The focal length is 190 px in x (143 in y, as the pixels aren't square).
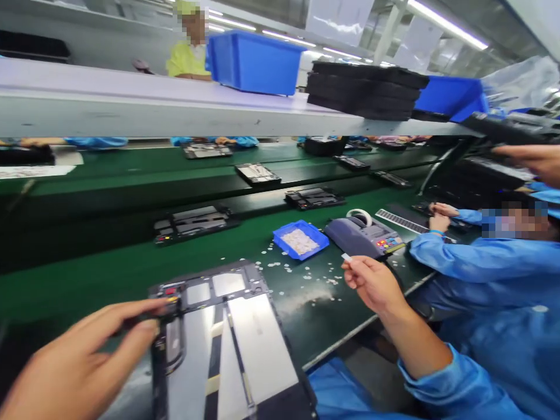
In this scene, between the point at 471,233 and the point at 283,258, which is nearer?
the point at 283,258

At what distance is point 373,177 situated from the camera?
1.155 m

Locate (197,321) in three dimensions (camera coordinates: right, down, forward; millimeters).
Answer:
(-112, 202, 263)

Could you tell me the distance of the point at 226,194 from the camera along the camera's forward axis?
806 mm

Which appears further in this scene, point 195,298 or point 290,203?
point 290,203

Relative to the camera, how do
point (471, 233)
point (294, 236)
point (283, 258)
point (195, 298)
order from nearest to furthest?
point (195, 298)
point (283, 258)
point (294, 236)
point (471, 233)

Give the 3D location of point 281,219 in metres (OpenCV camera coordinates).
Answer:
(0.006, 0.046, 0.703)

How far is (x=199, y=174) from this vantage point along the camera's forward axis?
0.903m

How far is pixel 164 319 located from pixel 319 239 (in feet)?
1.433

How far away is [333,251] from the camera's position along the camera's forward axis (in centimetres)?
57.9

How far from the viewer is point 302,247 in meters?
0.582

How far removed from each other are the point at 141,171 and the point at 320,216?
84.8 centimetres

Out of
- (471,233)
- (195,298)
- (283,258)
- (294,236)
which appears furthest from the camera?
(471,233)

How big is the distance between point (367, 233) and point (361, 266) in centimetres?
21.4

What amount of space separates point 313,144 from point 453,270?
46.92 inches

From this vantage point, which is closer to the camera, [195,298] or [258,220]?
[195,298]

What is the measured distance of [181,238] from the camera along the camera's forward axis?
1.878ft

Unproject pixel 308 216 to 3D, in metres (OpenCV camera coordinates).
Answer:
(0.118, 0.033, 0.737)

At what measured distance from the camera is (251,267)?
335 millimetres

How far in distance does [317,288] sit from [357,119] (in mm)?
544

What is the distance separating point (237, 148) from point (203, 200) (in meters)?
0.709

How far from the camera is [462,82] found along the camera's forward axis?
517 millimetres

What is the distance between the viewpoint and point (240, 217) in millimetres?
688
